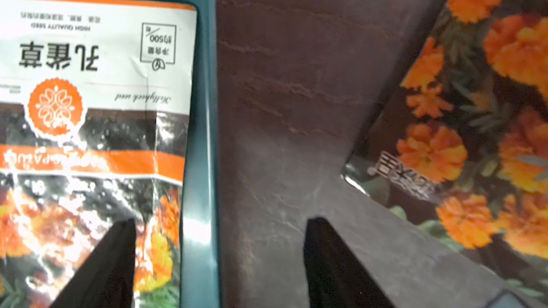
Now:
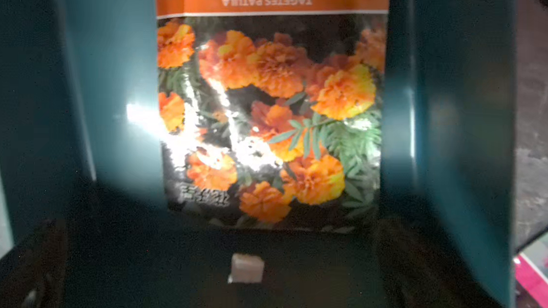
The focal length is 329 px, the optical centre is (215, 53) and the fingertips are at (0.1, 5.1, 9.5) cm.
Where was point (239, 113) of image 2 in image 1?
[18, 285]
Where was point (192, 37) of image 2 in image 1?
out of view
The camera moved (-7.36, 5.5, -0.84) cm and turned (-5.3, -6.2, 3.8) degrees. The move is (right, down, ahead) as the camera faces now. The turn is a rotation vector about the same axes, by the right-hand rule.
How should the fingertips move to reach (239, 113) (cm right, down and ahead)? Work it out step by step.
Match in image 1: (18, 285)
Lens distortion: small
Corrected for the turn = (18, 285) rotated by (5.3, 6.2, -3.8) degrees = (86, 242)
Disparity in x = 86 - 239 = -153 px
Pixels from centre = 86 - 215 = -129 px
Depth = (focal length × move right - pixels from centre × move ahead) / disparity = (329 × (-7.36) - (-129) × (-0.84)) / (-153) = (-2421.44 - 108.36) / (-153) = -2529.8 / (-153) = 16.5 cm
Right of the camera ≈ 1.2 cm
Down from the camera ≈ 2.8 cm
Offset = (right, down, depth) - fingertips = (1.2, 2.8, 16.5) - (0.1, 5.1, 9.5) = (1.1, -2.3, 7.0) cm
Between the fingers? no
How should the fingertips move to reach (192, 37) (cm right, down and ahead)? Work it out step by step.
Match in image 1: out of view, so can't triangulate
Estimated depth ≈ 16.2 cm
Right of the camera = (x - centre x) × depth / focal length = (192 - 215) × 16.2 / 329 = -1.1 cm
Down from the camera = (y - centre y) × depth / focal length = (37 - 53) × 16.2 / 329 = -0.8 cm
Offset = (right, down, depth) - fingertips = (-1.1, -0.8, 16.2) - (0.1, 5.1, 9.5) = (-1.2, -5.9, 6.7) cm
Between the fingers? no
